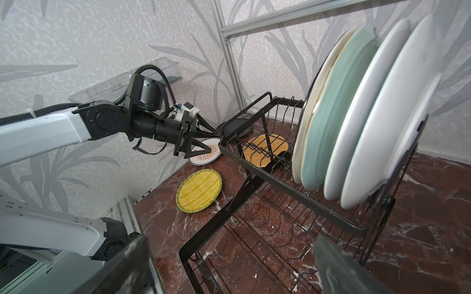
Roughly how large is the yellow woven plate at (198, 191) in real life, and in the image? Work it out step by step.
Actual size ≈ 17.9 cm
Edges: (179, 208), (218, 173)
Size in the image = √((218 - 179)² + (208 - 173)²) = 52 px
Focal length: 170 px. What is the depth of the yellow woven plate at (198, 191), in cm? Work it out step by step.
Depth = focal length · actual size / size in the image = 170 · 17.9 / 52 = 58.5 cm
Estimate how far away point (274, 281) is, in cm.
36.0
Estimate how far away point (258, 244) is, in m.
0.424
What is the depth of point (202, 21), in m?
0.730
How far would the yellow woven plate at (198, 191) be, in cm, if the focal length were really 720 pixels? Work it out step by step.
Depth = focal length · actual size / size in the image = 720 · 17.9 / 52 = 247.8 cm
